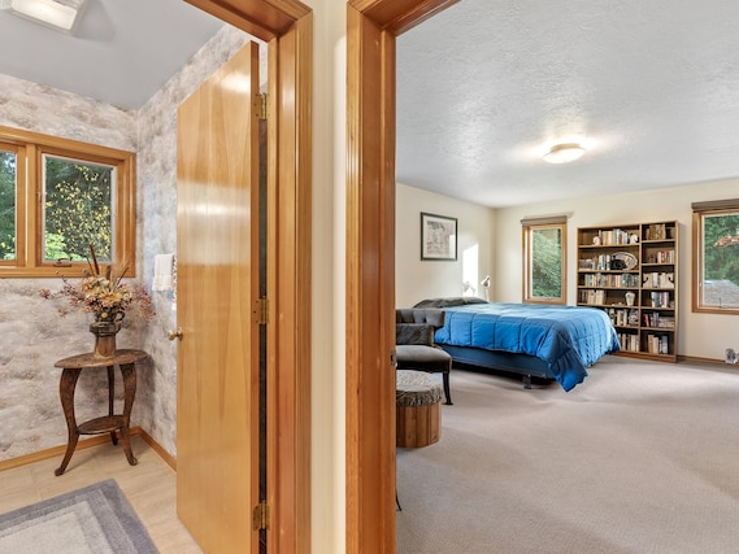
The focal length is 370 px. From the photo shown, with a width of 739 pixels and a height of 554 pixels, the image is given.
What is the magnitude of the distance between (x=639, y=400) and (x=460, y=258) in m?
3.31

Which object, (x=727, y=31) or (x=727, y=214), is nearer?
(x=727, y=31)

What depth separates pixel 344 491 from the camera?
4.01 feet

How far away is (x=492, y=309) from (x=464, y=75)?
3265mm

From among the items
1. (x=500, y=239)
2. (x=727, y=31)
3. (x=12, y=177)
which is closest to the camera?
(x=727, y=31)

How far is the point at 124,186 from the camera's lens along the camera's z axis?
2.76 m

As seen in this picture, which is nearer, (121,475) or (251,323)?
(251,323)

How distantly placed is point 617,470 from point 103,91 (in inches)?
163

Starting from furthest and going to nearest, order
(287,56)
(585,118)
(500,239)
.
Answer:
(500,239)
(585,118)
(287,56)

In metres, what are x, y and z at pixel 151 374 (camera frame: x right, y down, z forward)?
(-1.55, 0.69, 2.58)

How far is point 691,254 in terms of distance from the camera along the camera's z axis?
5349 mm

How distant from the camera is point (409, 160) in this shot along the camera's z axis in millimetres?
4192

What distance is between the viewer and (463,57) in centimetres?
222

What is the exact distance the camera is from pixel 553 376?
12.3 feet

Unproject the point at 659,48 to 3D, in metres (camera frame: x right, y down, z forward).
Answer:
(1.61, -1.28, 2.15)

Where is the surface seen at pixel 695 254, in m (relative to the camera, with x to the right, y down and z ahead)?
(4.47, -0.30, 5.32)

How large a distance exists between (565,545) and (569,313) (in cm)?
329

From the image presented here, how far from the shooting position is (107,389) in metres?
2.68

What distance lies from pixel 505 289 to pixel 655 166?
321 cm

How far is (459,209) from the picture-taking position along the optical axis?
21.0 ft

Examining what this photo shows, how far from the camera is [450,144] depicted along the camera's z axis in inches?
145

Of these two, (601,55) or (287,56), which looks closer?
(287,56)

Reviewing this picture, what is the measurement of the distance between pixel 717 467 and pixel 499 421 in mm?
1304
